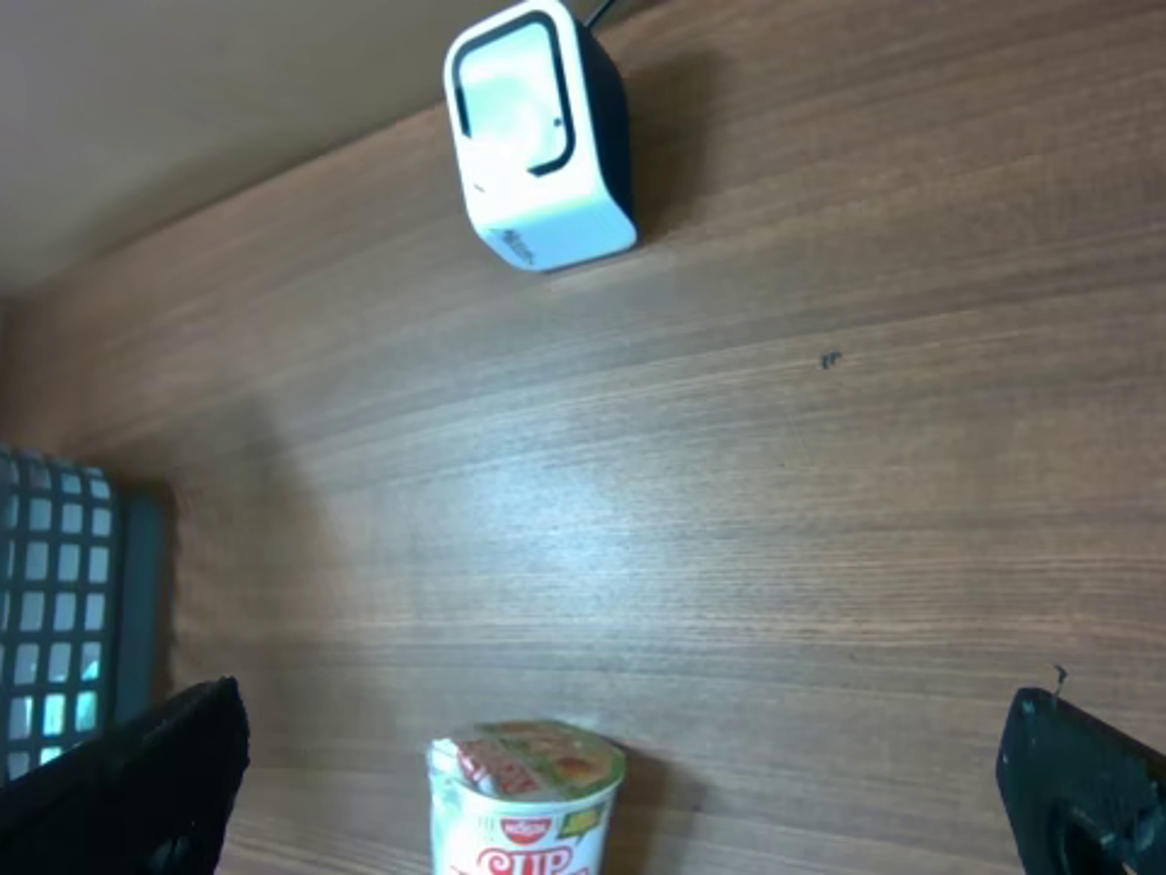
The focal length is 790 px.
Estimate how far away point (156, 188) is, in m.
0.685
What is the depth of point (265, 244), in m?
0.653
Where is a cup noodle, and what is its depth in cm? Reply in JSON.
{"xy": [523, 776], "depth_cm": 36.7}
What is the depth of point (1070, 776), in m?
0.080
